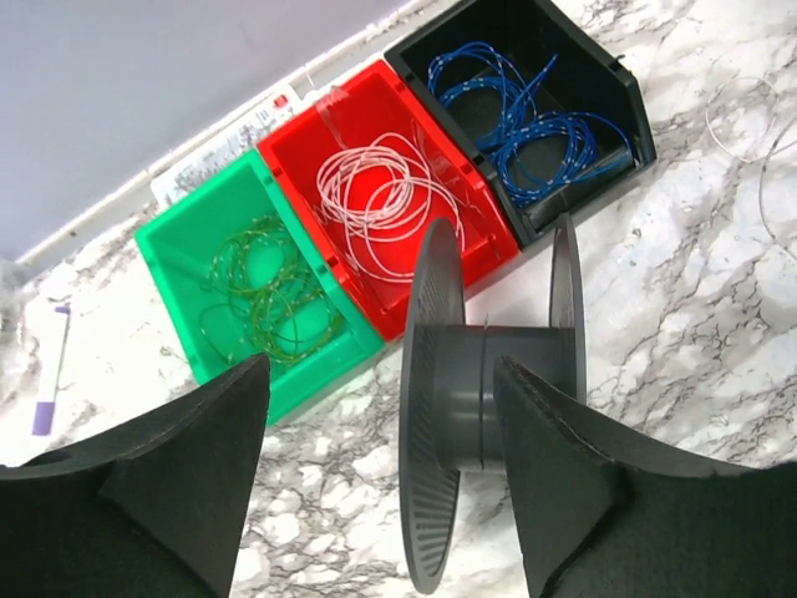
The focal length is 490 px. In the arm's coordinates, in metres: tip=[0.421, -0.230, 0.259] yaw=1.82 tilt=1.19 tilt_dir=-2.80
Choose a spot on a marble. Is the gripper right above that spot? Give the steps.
Marble: at (690, 298)
Where the gripper would land: (409, 386)
Gap right in the picture ~ 0.169 m
Gap up in the picture ~ 0.085 m
Picture right, in the arm's axes = (cos(yaw), sin(yaw)) = (cos(1.82), sin(1.82)) = (-0.247, 0.969)
Picture up, in the arm's axes = (-sin(yaw), cos(yaw)) = (-0.969, -0.247)
Move = gap right * picture right + gap up * picture up = 0.169 * (-0.247, 0.969) + 0.085 * (-0.969, -0.247) = (-0.124, 0.143) m
New position = tip + move = (0.421, -0.230) + (-0.124, 0.143) = (0.297, -0.087) m
Distance to move = sqrt((-0.124)**2 + 0.143**2) = 0.189 m
Lined up (within 0.02 m)? 0.189 >= 0.02, so no
